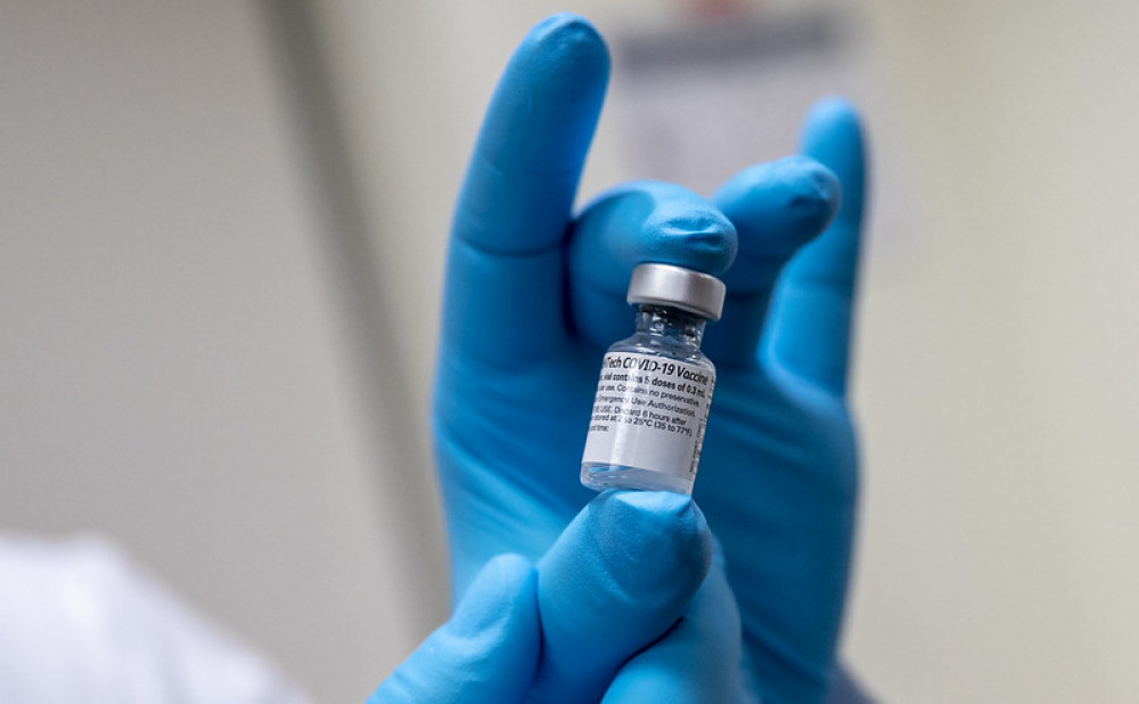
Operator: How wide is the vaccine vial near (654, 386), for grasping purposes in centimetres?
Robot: 1.6 centimetres
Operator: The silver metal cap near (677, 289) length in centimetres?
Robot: 1.3 centimetres
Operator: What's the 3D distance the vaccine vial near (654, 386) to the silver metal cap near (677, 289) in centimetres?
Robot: 1.5 centimetres
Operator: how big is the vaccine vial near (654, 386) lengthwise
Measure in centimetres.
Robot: 3.2 centimetres
